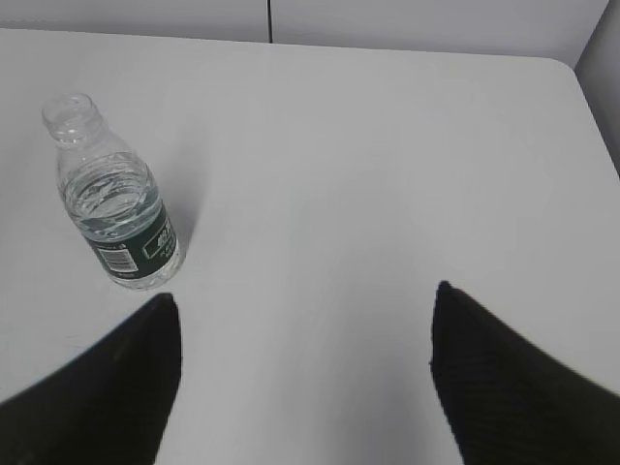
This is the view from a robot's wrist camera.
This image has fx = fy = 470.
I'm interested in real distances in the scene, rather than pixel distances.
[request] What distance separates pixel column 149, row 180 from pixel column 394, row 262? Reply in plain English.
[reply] About 0.216 m, straight-line.
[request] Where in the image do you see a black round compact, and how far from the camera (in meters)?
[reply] I can't see the black round compact here.
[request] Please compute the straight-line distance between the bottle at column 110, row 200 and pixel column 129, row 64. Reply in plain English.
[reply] approx 0.329 m
